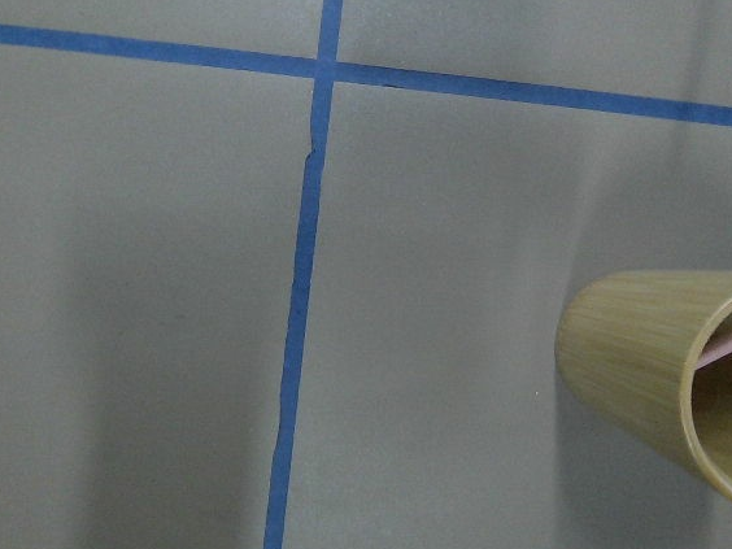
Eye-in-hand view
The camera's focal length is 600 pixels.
(1) From this vantage point, how far off is point (700, 460)?
a: 96 mm b: 200 mm
Solution: b
(2) what depth is point (667, 57) at
a: 98 mm b: 178 mm c: 324 mm d: 589 mm
Solution: c
(3) Kindly provide the distance between point (188, 371) and point (541, 357).
a: 192 mm b: 106 mm
Solution: a
(4) Point (731, 422) or point (149, 548), which one's closer?
a: point (149, 548) b: point (731, 422)
Solution: b
(5) Along the viewing direction, how far away is point (188, 371)?
a: 586 mm b: 1917 mm c: 324 mm d: 1060 mm
Solution: c
(6) Give me the depth of point (396, 395).
a: 168 mm b: 326 mm
Solution: b
